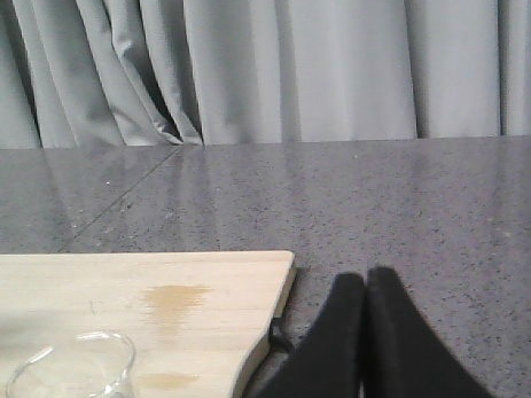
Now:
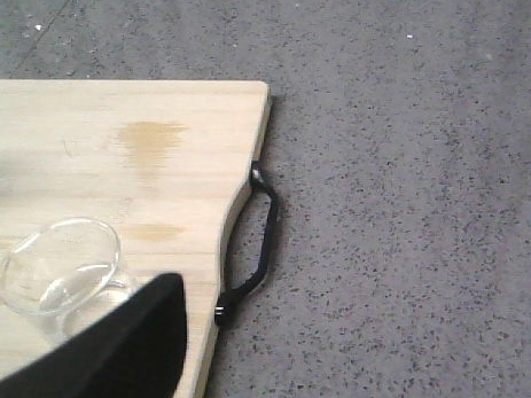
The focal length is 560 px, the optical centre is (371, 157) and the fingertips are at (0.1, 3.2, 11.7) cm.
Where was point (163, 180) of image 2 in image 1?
[182, 334]
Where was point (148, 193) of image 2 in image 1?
[166, 346]
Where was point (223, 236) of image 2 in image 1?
[236, 386]
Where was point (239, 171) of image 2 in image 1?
[258, 325]
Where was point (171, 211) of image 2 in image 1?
[186, 362]
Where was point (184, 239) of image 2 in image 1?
[196, 387]
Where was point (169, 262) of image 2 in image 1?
out of view
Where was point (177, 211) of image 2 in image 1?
[192, 362]
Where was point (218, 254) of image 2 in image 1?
out of view
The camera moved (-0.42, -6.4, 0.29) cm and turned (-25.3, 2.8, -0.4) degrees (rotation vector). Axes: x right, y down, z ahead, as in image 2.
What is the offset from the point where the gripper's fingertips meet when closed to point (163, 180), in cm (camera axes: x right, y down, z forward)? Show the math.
Match in image 1: (182, 334)
Lens distortion: small
With the camera's turn undone = (182, 334) rotated by (25.3, -2.8, 0.4) degrees = (158, 80)
Parallax in y = 80 - 180 = -100 px
Pixels from centre = 80 - 157 = -77 px
Depth = (focal length · move down - pixels from centre · move ahead) / parallax = (560 · (-6.4) - (-77) · 0.29) / (-100) = (-3584 - (-22.33)) / (-100) = -3561.67 / (-100) = 35.6 cm
Right of the camera = (x - centre x) · depth / focal length = (163 - 371) · 35.6 / 560 = -13.2 cm
Down from the camera = (y - centre y) · depth / focal length = (180 - 157) · 35.6 / 560 = 1.5 cm
From the fingertips = (right, down, depth) - fingertips = (-13.2, 1.5, 35.6) - (0.1, 3.2, 11.7) = (-13.3, -1.7, 23.9) cm
Would the fingertips close on that exact spot? no
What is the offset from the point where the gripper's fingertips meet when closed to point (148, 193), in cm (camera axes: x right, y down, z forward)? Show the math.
Match in image 1: (166, 346)
Lens distortion: small
With the camera's turn undone = (166, 346) rotated by (25.3, -2.8, 0.4) degrees = (144, 91)
Parallax in y = 91 - 193 = -102 px
Pixels from centre = 91 - 157 = -66 px
Depth = (focal length · move down - pixels from centre · move ahead) / parallax = (560 · (-6.4) - (-66) · 0.29) / (-102) = (-3584 - (-19.14)) / (-102) = -3564.86 / (-102) = 34.9 cm
Right of the camera = (x - centre x) · depth / focal length = (148 - 371) · 34.9 / 560 = -13.9 cm
Down from the camera = (y - centre y) · depth / focal length = (193 - 157) · 34.9 / 560 = 2.2 cm
From the fingertips = (right, down, depth) - fingertips = (-13.9, 2.2, 34.9) - (0.1, 3.2, 11.7) = (-14.0, -1.0, 23.2) cm
Would the fingertips close on that exact spot? no
